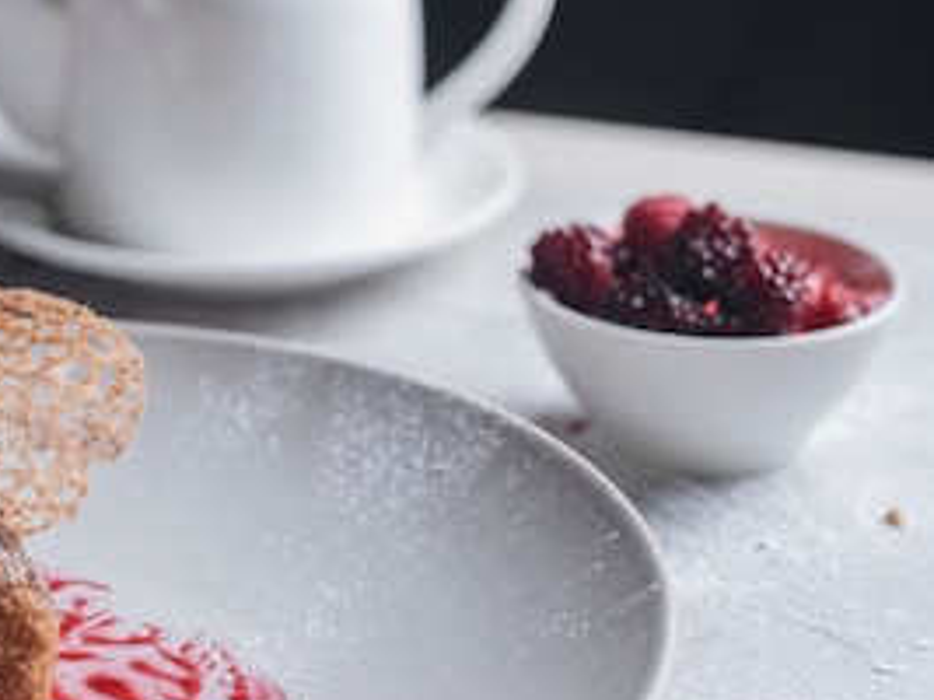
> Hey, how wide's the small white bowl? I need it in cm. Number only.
7.1
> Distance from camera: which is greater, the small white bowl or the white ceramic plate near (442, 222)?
white ceramic plate
